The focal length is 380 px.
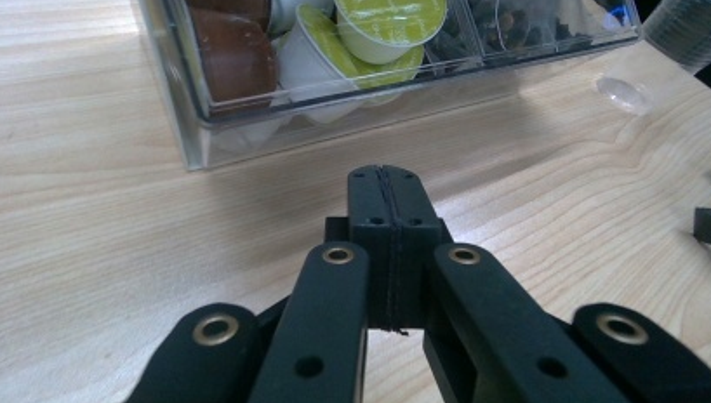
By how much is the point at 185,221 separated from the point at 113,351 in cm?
6.5

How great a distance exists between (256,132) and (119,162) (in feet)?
0.27

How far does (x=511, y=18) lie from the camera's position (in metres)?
0.22

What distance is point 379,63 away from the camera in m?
0.17

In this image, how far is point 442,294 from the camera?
72 mm

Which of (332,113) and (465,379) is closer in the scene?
(465,379)

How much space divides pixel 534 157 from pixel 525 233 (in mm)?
69

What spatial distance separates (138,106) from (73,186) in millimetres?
61

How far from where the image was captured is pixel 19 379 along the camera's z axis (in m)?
0.14

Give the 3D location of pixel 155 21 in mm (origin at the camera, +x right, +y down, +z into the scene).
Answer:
(-75, -68, 142)

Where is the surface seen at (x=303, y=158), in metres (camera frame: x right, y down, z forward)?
(-0.031, -0.025, 0.226)

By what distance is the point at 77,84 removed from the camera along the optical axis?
8.77 inches

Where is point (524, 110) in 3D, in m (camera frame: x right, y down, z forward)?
(0.132, -0.072, 0.295)

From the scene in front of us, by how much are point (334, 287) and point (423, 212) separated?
35 mm

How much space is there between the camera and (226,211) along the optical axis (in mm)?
197

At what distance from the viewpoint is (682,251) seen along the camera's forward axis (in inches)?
9.74

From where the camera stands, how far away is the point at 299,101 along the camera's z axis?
0.460 ft

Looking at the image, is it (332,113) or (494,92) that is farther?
(494,92)

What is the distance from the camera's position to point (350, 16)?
0.16 metres

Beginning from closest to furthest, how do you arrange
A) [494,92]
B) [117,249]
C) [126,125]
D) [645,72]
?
[117,249]
[126,125]
[494,92]
[645,72]

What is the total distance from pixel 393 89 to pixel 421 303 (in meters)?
0.10

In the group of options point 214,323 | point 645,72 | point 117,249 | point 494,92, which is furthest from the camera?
point 645,72

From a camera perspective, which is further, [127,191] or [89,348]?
[127,191]
